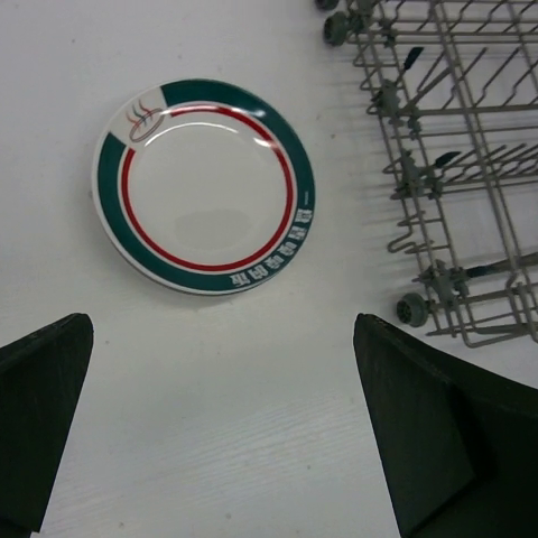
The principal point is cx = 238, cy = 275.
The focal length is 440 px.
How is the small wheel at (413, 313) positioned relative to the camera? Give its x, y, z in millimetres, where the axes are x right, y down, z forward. (172, 38, 430)
